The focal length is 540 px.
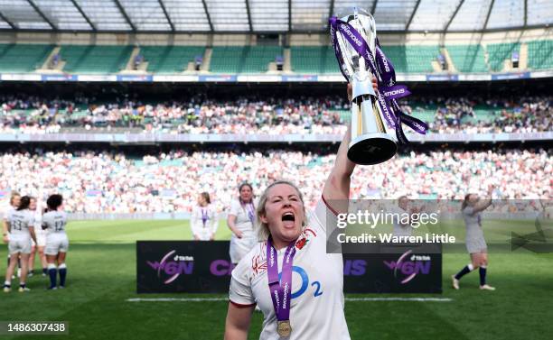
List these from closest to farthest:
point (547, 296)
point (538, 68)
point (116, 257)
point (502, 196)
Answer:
point (547, 296), point (116, 257), point (502, 196), point (538, 68)

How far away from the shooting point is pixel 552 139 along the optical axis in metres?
42.0

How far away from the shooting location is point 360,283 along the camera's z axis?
1082cm

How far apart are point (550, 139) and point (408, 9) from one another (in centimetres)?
1505

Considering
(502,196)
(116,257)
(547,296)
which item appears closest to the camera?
(547,296)

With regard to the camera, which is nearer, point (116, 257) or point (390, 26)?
point (116, 257)

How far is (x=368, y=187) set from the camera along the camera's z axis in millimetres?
38625

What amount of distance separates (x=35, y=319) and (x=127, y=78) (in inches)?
1540

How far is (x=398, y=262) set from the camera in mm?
10508

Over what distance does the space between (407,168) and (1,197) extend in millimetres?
29471

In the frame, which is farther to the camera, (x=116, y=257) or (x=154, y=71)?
(x=154, y=71)

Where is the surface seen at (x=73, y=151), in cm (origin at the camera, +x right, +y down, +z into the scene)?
(-1699, -159, 4550)

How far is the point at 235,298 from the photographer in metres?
2.87

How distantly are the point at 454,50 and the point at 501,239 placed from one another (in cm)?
4375

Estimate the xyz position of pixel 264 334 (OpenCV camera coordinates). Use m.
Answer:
(-0.06, 0.86, 2.84)

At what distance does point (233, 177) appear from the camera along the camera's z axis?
41312 millimetres

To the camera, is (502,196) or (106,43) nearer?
(502,196)

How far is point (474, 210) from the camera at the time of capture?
10648mm

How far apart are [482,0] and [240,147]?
73.7 ft

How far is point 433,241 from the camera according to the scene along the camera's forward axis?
8859 millimetres

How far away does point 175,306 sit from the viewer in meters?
9.79

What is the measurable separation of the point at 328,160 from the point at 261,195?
40657mm

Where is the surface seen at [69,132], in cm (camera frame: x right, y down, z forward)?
(-1688, -309, 4422)
